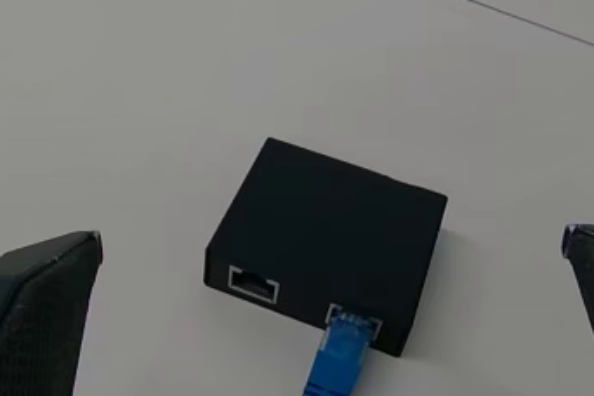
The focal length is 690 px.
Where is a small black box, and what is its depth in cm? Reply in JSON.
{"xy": [318, 237], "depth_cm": 16.4}
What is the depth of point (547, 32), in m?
0.26
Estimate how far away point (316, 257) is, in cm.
16.0
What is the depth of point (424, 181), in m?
0.20
